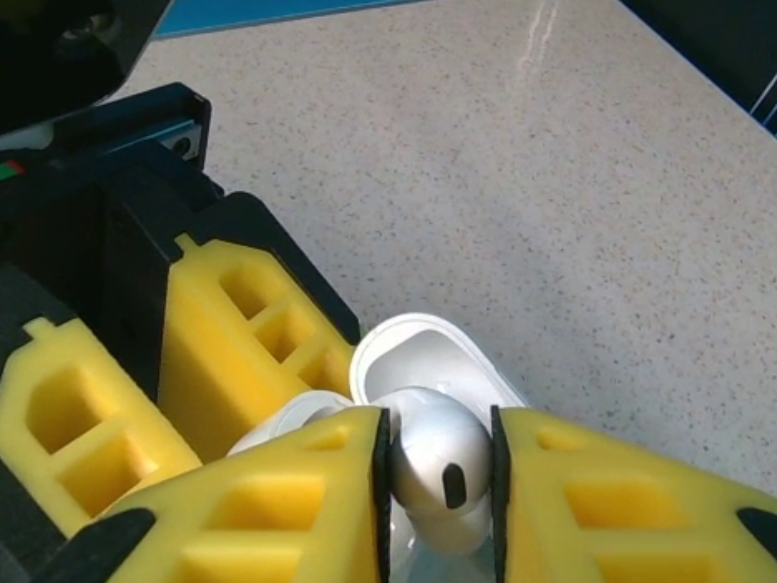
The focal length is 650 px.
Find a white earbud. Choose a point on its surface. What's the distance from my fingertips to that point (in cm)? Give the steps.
Where the fingertips would meet: at (440, 440), depth ≈ 9.3 cm
White earbud: at (440, 445), depth ≈ 8.2 cm
Ahead = object depth - fingertip depth = 8.2 - 9.3 = -1.1 cm
Right of the fingertips ≈ 0.0 cm
Down from the fingertips ≈ -0.3 cm
Straight-line distance = √(ahead² + right² + down²) = √((-1.1)² + 0.0² + (-0.3)²) = 1.1 cm
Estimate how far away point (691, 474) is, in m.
0.069
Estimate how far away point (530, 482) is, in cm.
6.7
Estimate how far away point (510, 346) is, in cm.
43.2
